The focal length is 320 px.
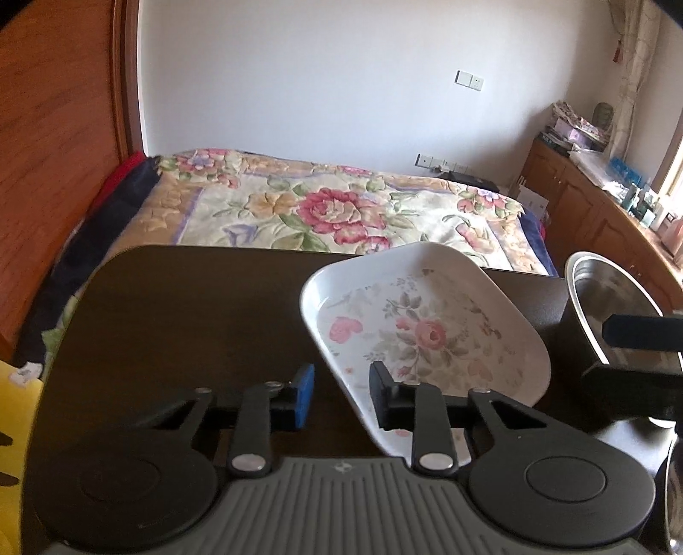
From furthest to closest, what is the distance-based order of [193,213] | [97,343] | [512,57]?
[512,57] > [193,213] > [97,343]

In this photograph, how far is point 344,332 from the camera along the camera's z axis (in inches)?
7.46

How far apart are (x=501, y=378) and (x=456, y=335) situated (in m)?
0.042

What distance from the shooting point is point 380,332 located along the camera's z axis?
19.1cm

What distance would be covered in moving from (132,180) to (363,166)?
4.541ft

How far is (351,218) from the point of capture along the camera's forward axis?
2.960 ft

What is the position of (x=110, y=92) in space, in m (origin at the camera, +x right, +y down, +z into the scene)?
(-0.647, -0.565, 0.547)

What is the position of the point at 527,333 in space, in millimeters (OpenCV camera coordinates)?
(127, 25, 194)

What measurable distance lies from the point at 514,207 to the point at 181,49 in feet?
6.068

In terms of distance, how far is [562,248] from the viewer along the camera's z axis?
4.630 ft

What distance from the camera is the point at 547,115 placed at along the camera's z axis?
1442 millimetres

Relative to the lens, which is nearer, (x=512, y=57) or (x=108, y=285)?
(x=108, y=285)

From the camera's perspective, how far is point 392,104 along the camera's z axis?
151.1cm

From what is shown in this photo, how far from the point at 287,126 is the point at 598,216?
1.731 metres

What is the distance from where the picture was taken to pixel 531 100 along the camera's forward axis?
1.390 meters

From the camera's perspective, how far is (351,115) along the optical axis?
1562 mm

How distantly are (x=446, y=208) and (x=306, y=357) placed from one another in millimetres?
993

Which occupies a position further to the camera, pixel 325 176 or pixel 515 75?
pixel 515 75

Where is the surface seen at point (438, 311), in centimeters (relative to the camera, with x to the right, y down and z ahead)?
(6.3, 0.9, 21.0)

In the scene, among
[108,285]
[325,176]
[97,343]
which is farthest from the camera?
[325,176]

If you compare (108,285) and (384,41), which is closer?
(108,285)

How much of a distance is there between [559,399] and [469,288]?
0.113 meters

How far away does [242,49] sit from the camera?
1216 mm
